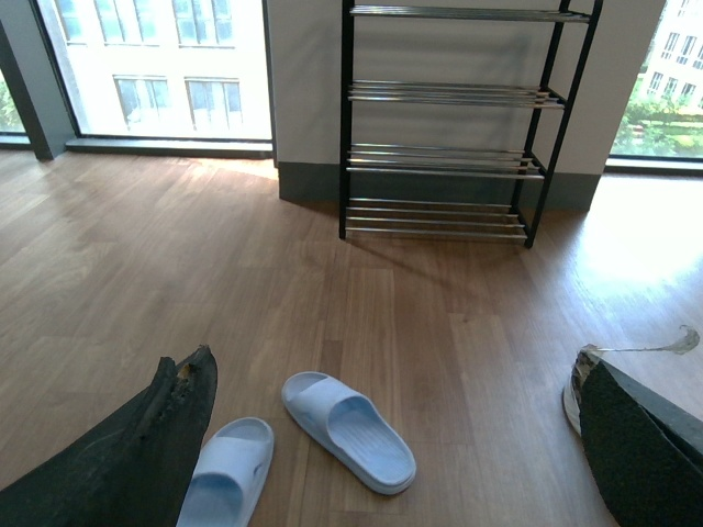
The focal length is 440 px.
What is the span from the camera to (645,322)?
871 mm

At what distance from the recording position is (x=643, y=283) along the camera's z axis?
0.987 m

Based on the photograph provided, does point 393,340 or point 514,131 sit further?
point 514,131

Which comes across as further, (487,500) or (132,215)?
(132,215)

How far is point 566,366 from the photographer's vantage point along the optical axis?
774 millimetres

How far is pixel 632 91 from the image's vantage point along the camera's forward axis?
1178 mm

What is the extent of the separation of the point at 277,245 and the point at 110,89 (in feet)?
3.670

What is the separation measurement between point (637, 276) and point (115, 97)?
1.845 m

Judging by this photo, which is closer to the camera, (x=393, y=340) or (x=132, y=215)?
(x=393, y=340)

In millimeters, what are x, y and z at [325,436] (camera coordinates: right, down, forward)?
(-37, 239, 628)

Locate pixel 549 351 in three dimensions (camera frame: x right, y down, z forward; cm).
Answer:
(36.5, 15.1, 80.3)

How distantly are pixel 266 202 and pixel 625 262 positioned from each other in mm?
984

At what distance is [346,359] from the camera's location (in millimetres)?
781

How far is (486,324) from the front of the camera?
866mm

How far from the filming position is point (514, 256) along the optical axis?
1085 millimetres

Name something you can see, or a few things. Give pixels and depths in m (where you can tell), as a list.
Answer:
- rack (439, 121)
- slides (348, 428): 0.637 m

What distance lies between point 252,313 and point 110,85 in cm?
132.8

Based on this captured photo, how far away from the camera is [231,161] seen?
1.638 meters
